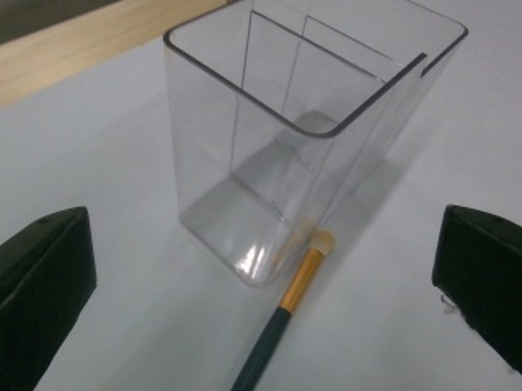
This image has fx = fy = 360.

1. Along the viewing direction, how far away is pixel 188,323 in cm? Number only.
15.4
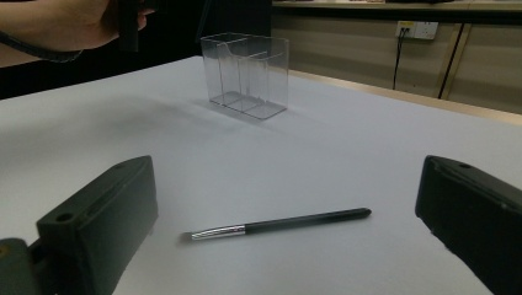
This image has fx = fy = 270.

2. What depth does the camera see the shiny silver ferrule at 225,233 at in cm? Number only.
20.5
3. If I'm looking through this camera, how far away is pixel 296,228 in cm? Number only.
21.0
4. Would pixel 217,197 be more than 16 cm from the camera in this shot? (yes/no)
Yes.
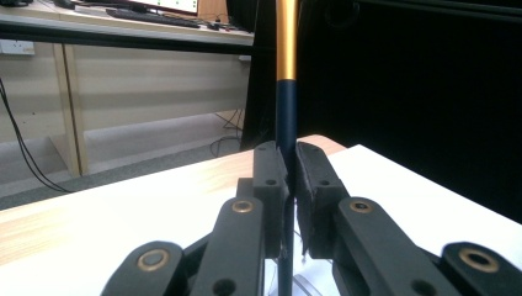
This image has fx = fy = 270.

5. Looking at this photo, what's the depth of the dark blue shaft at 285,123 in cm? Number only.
10.3
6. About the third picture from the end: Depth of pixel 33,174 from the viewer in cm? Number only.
18.5
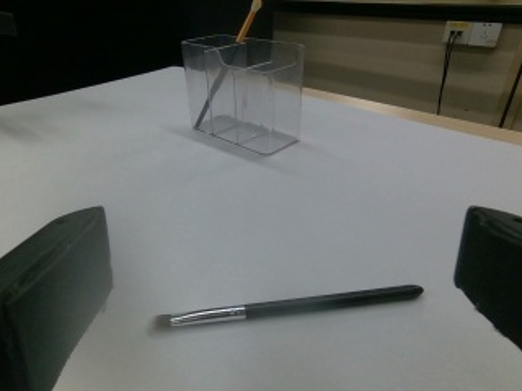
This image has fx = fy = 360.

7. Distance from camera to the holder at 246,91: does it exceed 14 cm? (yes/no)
Yes.
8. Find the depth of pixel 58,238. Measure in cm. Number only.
6.5
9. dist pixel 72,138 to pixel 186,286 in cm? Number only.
29.5
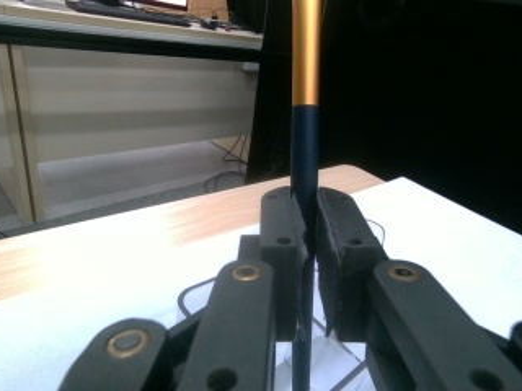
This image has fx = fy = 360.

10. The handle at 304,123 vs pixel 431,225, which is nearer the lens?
handle at 304,123
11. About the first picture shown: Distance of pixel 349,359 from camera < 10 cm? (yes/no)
No.
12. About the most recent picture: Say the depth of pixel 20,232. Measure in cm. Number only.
133.0
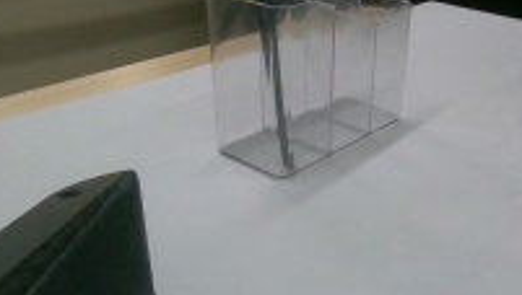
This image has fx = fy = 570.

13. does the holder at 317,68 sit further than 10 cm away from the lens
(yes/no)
Yes.
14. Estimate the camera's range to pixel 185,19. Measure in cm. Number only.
193.5
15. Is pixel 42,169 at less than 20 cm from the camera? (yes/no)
No.
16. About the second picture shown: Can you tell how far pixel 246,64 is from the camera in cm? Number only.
34.6
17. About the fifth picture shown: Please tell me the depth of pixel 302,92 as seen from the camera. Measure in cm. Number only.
9.9
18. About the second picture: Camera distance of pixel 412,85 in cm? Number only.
141.8
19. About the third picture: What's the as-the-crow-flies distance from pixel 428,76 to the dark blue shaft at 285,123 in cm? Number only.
109.3
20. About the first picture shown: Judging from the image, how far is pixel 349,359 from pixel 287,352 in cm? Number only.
2.7
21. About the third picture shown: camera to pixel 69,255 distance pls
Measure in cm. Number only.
22.4
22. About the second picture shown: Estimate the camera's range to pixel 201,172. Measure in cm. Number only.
27.7
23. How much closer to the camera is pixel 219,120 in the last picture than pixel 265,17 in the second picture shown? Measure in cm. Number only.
90.1
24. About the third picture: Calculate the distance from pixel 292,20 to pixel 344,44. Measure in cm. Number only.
124.3
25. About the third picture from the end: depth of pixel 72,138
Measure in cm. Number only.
41.4
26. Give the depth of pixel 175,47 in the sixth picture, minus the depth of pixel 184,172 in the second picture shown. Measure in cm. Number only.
165.6
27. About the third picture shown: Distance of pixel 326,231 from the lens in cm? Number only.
8.0
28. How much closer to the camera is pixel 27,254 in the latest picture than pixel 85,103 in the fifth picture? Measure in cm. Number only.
123.2
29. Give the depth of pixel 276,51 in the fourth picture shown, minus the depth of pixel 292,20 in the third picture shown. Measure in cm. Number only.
26.4
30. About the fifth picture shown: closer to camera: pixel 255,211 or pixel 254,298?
pixel 254,298
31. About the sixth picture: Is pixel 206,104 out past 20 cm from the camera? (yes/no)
Yes.
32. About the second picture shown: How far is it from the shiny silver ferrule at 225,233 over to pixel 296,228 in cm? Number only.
5.5
